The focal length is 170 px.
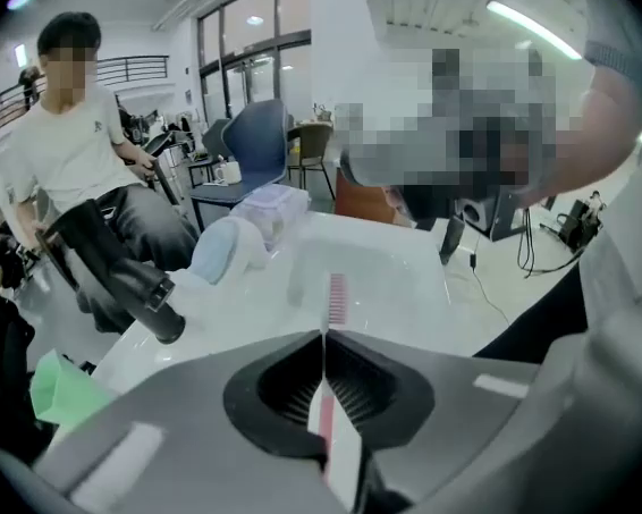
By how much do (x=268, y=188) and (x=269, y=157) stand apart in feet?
2.103

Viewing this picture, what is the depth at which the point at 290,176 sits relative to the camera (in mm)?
2361

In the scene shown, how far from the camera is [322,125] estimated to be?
105.5cm

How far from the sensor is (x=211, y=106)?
3261mm

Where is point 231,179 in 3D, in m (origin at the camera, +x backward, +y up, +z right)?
(-0.732, 0.372, -0.436)

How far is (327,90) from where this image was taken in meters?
2.394

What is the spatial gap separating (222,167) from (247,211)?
24.60 inches

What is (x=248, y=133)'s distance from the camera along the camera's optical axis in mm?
769

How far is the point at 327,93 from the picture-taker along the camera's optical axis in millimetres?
2436

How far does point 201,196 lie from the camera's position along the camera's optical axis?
0.685m

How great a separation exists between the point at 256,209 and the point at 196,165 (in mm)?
1820

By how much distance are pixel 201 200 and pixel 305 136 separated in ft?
2.778

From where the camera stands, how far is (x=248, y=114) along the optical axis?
0.733m

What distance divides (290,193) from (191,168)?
189.8 cm

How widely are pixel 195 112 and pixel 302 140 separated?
5060 mm

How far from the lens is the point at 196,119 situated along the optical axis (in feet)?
10.868

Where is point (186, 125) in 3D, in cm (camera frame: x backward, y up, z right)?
(-343.2, 382.5, -400.1)

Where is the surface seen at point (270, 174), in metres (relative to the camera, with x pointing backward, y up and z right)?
(-0.837, 0.443, -0.272)
